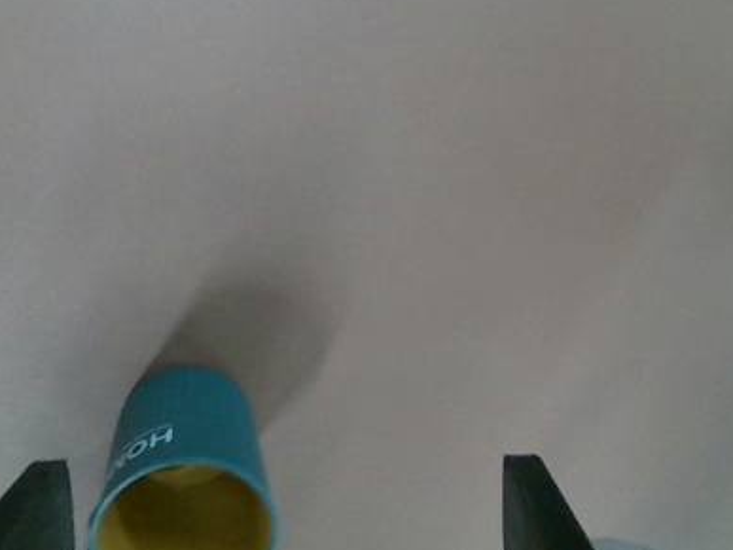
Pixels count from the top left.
**fingers to the cup how far
Use a full sentence.**
Measured from the fingertips, the cup is 25.5 cm away.

